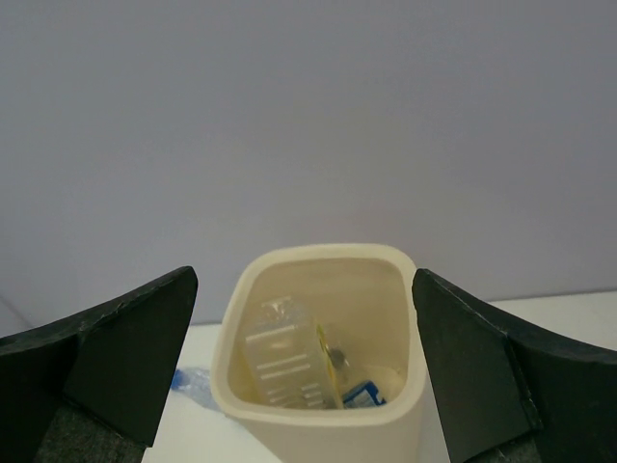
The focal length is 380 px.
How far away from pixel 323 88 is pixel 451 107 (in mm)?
146

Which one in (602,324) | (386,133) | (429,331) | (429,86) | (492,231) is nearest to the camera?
(429,331)

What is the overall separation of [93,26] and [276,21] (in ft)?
0.640

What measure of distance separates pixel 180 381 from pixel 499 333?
2.144 ft

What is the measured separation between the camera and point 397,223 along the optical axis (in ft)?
1.781

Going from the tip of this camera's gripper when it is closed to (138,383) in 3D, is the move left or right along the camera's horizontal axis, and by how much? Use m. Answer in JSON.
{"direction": "left", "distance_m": 0.043}

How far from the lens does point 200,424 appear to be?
1.936 feet

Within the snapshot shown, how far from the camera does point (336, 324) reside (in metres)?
0.530

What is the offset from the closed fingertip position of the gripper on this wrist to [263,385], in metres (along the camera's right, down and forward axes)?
(-0.050, 0.145, 0.247)

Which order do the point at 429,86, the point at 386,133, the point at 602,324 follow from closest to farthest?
the point at 429,86 < the point at 386,133 < the point at 602,324

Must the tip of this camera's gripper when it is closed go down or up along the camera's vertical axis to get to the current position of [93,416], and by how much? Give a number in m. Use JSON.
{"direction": "down", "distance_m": 0.023}

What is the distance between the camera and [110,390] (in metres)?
0.090

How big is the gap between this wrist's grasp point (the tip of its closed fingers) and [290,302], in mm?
287

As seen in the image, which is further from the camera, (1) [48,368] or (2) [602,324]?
(2) [602,324]

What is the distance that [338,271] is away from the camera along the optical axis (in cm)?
46.5

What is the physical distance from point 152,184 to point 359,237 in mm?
302

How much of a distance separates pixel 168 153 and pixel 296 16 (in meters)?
0.234

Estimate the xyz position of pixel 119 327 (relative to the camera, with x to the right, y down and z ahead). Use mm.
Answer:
(-49, 25, 93)

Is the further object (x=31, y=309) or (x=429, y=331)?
(x=31, y=309)

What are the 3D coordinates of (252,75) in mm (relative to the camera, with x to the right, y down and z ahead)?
(-72, -168, 415)

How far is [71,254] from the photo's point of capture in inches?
24.53

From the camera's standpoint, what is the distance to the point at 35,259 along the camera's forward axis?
63.8 cm

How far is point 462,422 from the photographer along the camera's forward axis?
9.8 cm

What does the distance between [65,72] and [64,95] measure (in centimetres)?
2.9

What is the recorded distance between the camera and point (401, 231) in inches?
21.71

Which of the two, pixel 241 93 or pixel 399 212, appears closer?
pixel 241 93

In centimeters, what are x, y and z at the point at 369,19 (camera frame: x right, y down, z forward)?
(5.2, -20.8, 37.3)
